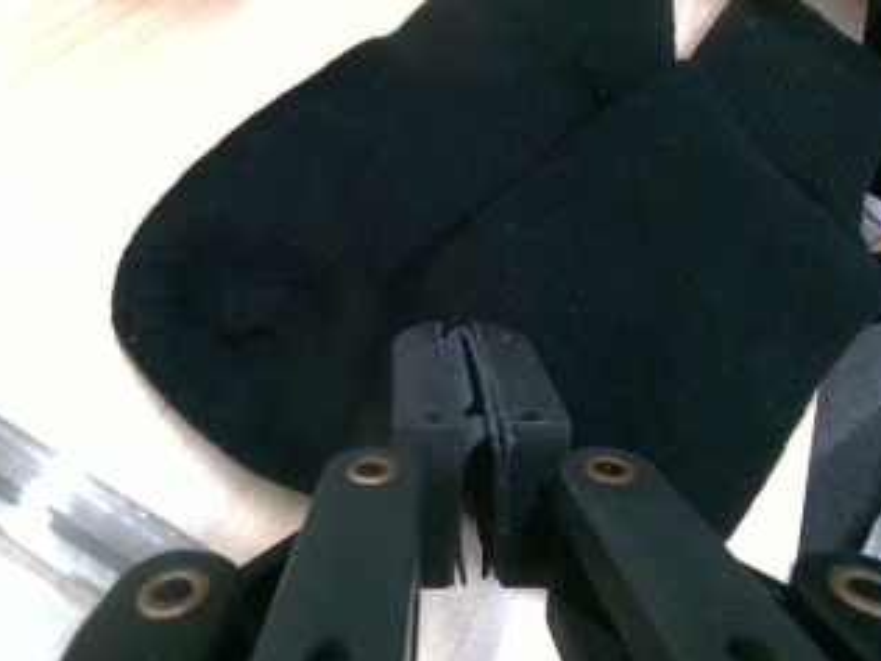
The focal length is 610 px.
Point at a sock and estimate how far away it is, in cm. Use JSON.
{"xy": [667, 257], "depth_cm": 15.0}
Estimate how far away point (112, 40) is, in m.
0.13
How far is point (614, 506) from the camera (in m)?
0.06
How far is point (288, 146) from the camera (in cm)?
12.4
